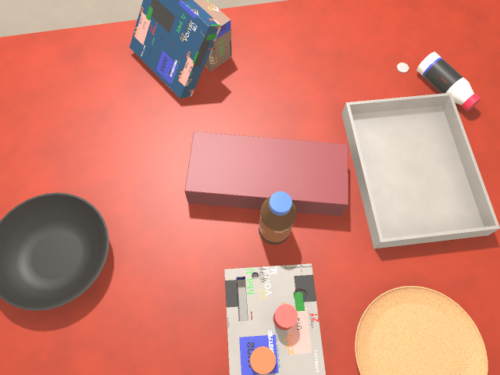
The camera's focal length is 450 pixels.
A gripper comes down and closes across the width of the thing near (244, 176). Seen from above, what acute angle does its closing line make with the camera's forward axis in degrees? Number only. 5
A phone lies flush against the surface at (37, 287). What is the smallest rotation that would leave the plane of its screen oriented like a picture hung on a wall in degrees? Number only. 62
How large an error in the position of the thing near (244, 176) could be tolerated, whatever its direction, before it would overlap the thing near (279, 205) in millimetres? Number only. 6
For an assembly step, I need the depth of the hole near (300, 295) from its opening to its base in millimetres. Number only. 5
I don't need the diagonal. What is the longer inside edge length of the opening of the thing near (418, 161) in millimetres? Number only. 237
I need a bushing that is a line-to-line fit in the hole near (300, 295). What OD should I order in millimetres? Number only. 22
